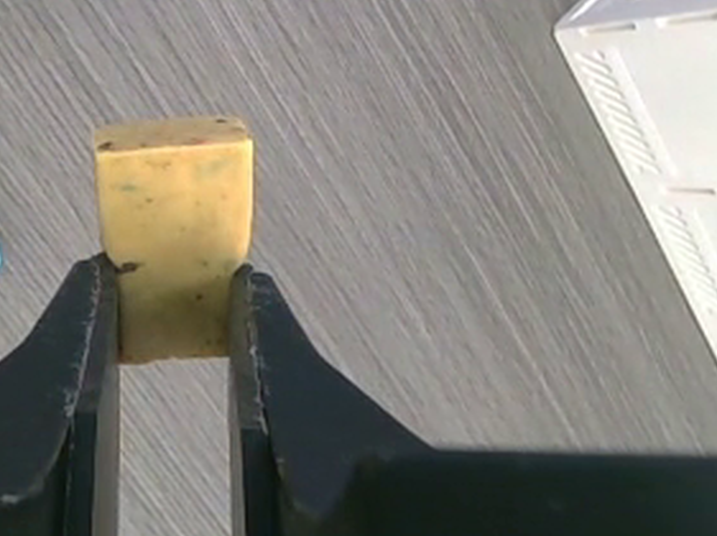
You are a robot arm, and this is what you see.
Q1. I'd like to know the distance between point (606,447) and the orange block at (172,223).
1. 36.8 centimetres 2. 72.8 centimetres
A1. 1

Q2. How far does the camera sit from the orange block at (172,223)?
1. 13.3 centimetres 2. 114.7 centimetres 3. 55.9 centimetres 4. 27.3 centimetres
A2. 1

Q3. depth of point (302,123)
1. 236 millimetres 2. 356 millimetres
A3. 2

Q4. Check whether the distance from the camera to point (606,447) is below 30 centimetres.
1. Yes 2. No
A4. 2

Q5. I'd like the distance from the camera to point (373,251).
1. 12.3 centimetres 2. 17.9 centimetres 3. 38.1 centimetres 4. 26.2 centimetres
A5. 3

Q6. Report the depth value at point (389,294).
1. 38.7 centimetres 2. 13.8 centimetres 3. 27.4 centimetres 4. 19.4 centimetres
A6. 1

